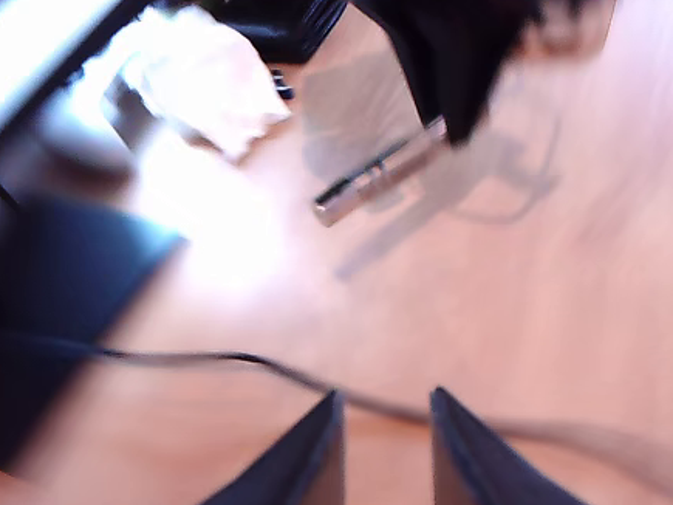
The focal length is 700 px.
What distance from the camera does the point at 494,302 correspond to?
1.171 feet

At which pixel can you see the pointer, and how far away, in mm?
(381, 178), 302 mm

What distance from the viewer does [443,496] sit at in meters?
0.118

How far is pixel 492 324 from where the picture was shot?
35.1 cm

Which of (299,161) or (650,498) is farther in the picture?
(299,161)

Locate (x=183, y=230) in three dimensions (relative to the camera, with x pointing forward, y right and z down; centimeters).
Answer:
(55.3, -11.9, -1.7)

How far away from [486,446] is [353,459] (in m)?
0.277

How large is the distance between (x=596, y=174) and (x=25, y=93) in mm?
320

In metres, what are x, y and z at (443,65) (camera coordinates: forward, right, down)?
(0.286, 0.044, -0.076)

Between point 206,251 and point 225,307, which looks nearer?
point 225,307

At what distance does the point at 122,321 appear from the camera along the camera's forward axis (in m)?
0.491

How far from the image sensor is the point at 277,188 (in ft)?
1.747

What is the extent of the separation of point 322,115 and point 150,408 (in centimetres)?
25.0

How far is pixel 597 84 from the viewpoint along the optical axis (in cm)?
38.7

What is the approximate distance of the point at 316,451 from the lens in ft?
0.342

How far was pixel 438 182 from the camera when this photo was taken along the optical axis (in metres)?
0.427

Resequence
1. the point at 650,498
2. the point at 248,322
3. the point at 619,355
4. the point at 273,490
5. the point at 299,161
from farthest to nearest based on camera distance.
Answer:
the point at 299,161, the point at 248,322, the point at 619,355, the point at 650,498, the point at 273,490

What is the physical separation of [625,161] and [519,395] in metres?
0.131
